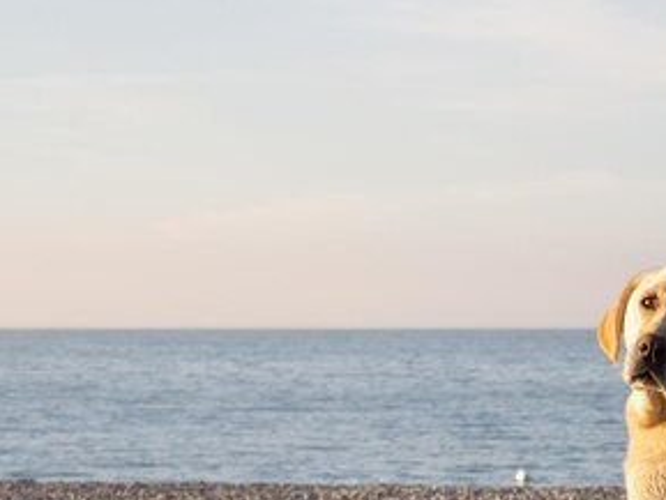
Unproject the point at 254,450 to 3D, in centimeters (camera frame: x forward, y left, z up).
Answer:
(4219, 202, -517)

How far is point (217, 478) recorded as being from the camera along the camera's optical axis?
3491 centimetres

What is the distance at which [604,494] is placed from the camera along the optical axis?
918 inches

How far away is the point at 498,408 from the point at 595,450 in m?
17.9

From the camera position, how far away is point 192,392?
7249cm

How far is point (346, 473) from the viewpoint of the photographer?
35763mm

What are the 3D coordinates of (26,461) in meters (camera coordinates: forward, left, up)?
(38.95, 7.29, -5.04)

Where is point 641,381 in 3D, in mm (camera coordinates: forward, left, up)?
(5610, -1059, -450)

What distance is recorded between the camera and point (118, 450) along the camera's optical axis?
1672 inches

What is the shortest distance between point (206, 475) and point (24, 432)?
47.6 feet

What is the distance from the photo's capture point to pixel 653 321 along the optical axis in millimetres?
5482

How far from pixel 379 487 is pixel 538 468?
10.6 m

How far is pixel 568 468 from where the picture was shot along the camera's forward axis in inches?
1422

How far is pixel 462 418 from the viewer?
179 ft

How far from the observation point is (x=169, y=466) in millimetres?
38015

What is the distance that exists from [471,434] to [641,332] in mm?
42133
